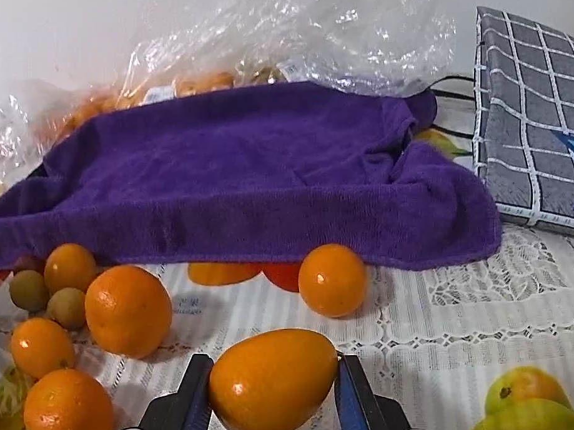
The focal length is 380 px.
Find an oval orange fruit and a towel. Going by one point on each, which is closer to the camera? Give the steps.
Oval orange fruit: at (274, 383), depth ≈ 10.0 cm
Towel: at (243, 168), depth ≈ 28.6 cm
Depths: 10.0 < 28.6
Closer to the camera: oval orange fruit
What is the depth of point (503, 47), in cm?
28.0
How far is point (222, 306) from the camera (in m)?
0.193
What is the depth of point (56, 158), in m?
0.331
